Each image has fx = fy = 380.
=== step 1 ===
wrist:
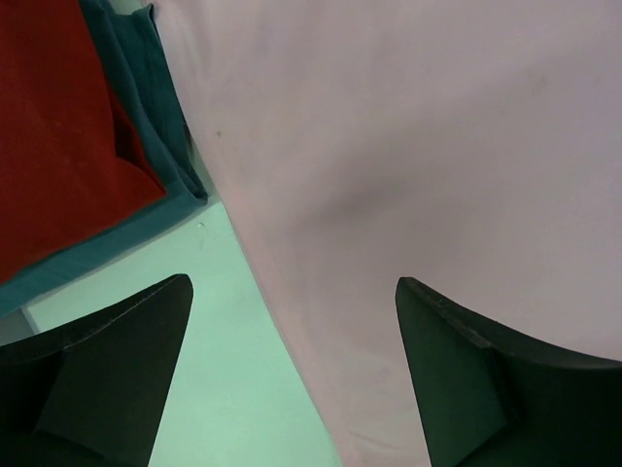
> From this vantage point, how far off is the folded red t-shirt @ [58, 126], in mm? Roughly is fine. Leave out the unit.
200
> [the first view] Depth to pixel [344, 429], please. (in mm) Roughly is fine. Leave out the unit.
319
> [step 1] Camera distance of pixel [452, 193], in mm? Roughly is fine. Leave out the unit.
264
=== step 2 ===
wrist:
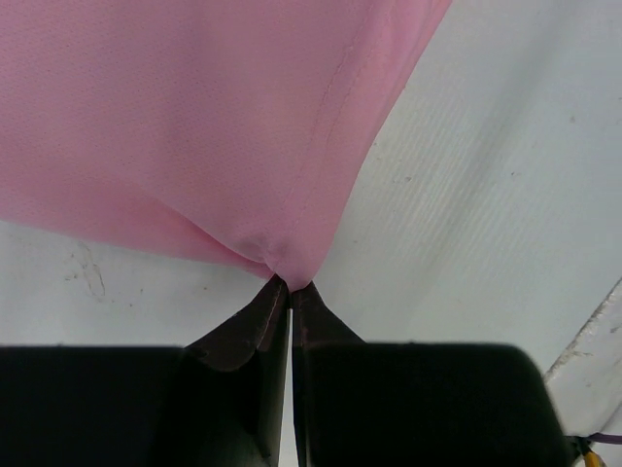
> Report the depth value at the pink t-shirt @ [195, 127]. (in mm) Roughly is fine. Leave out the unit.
137
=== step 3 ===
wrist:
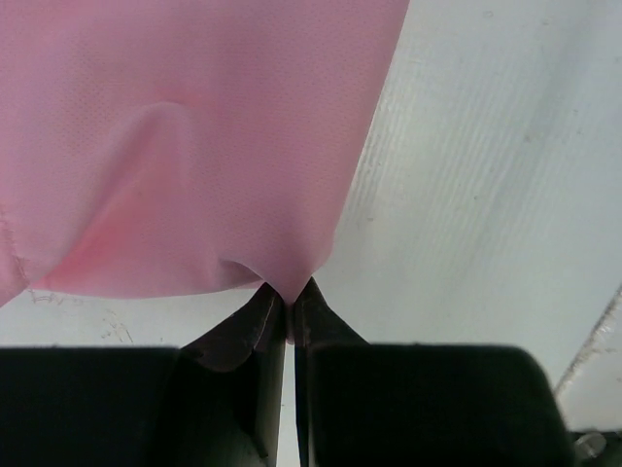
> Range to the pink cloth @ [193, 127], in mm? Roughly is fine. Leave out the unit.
148
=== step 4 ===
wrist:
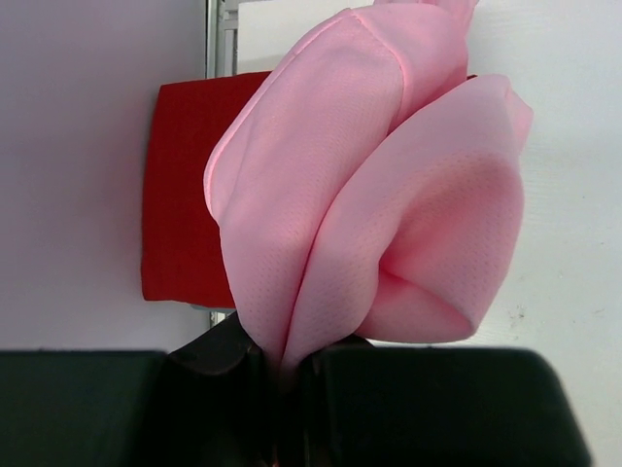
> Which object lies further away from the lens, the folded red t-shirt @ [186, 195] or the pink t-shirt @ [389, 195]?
folded red t-shirt
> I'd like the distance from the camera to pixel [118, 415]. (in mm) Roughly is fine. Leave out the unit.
31
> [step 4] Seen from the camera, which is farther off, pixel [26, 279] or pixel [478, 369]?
pixel [26, 279]
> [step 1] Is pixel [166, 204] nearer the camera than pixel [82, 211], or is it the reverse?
pixel [82, 211]
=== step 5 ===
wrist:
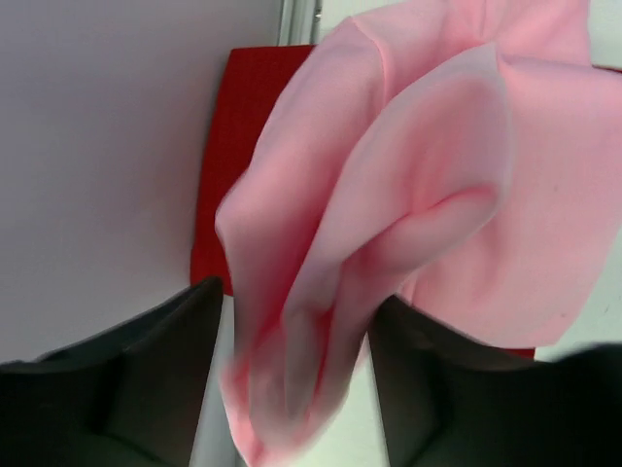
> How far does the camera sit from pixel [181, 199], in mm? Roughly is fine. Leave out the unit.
306
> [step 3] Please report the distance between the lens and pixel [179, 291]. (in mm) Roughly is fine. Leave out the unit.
179
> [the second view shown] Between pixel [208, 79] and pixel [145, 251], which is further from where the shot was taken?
pixel [145, 251]
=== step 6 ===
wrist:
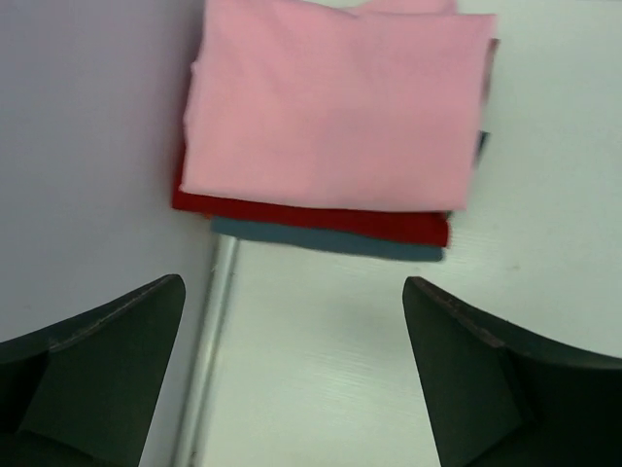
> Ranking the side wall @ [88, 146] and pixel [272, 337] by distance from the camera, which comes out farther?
pixel [272, 337]
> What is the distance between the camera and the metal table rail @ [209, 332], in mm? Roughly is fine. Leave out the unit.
456
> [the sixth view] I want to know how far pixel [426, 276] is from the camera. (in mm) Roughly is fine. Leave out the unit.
397
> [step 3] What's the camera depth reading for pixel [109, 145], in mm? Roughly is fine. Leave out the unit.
146
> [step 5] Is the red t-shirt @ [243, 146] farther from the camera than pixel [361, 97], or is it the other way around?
red t-shirt @ [243, 146]
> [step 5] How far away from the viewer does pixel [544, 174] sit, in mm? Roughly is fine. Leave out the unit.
179
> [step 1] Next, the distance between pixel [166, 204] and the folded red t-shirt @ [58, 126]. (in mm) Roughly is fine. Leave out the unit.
78
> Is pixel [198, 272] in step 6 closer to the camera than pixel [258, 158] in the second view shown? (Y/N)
N
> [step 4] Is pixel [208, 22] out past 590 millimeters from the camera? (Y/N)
N
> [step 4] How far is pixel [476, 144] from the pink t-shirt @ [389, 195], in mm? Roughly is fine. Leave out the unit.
23
